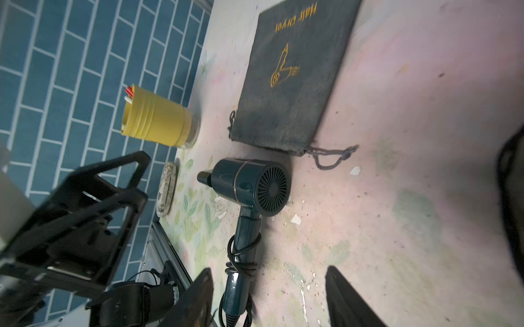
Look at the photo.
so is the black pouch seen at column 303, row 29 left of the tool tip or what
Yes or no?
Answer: no
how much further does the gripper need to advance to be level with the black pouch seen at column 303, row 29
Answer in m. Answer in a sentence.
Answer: The along-axis distance from the fingertips to the black pouch seen at column 303, row 29 works out to 0.288 m.
